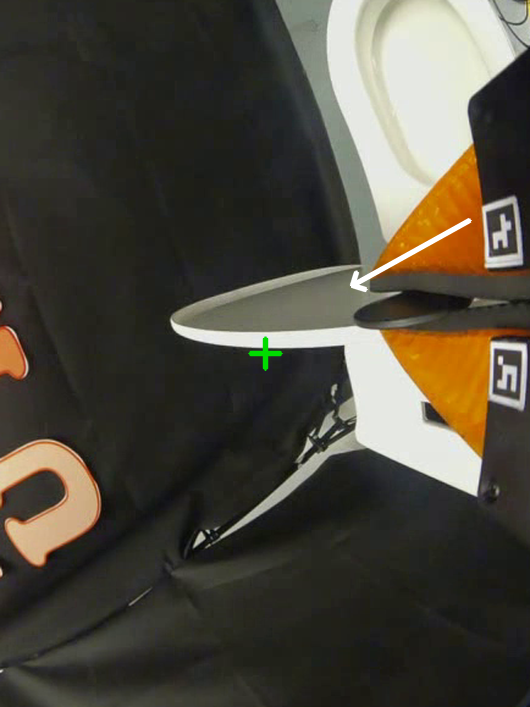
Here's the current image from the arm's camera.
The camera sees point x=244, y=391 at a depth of 114.6cm.
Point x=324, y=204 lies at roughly 125.7cm from the camera.
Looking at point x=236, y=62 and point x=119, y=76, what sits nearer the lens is point x=119, y=76.
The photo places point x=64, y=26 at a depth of 65.3cm.
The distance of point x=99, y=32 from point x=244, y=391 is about 112.8cm.
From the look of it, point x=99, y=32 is 71.7cm from the camera.
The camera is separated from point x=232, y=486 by 115.7cm.
